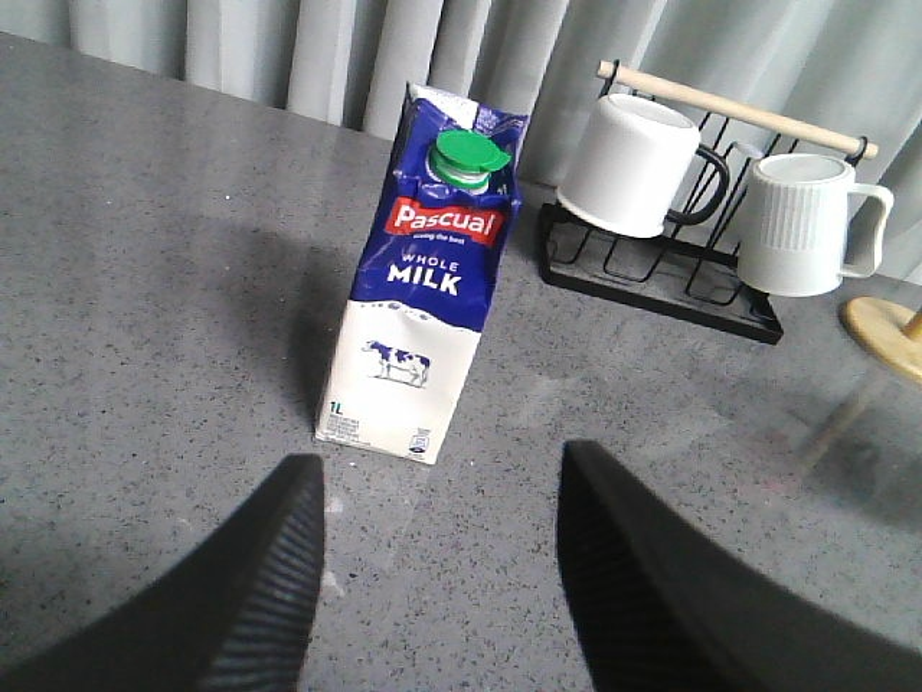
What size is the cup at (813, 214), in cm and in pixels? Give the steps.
Physical size ≈ 11.4 cm
Endpoints: (797, 296), (826, 156)
Size in the image = √((826 - 797)² + (296 - 156)²) = 143 px
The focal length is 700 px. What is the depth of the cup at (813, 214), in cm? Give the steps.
Distance from the camera = focal length × physical size / size in the image = 700 × 11.4 / 143 = 55.8 cm
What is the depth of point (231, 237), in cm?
54.9
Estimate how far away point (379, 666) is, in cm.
32.7
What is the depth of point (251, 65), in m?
0.742
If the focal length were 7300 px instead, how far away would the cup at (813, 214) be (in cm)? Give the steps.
Distance from the camera = focal length × physical size / size in the image = 7300 × 11.4 / 143 = 582.0 cm
